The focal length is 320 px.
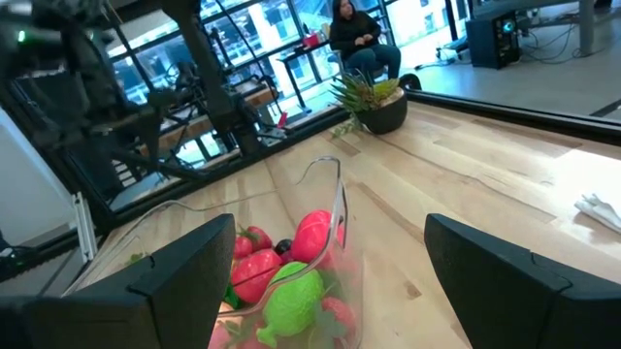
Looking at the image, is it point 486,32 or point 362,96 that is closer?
point 362,96

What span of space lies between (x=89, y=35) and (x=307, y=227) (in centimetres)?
38.0

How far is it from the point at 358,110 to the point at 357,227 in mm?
280

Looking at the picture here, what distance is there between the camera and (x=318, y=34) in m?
3.572

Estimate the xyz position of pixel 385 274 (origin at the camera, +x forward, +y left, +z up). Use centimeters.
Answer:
(30.2, -7.4, -9.6)

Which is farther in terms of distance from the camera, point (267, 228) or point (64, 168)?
point (64, 168)

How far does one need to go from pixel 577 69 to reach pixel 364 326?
3.165 meters

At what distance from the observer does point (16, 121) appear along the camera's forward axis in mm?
583

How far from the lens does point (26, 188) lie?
10.882 ft

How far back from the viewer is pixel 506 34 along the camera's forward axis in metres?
3.046

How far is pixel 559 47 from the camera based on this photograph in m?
2.997

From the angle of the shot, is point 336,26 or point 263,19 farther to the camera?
point 263,19

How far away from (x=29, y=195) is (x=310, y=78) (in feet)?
10.847

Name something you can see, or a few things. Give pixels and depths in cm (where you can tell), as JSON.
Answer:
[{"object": "person", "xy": [359, 40], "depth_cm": 289.9}, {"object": "tupperware", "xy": [292, 271]}]

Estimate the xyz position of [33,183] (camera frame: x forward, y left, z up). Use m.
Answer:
(3.323, 2.921, -0.102)

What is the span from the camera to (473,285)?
85mm

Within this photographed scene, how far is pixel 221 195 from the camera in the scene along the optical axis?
2.101ft

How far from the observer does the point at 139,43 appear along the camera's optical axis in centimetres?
346.3
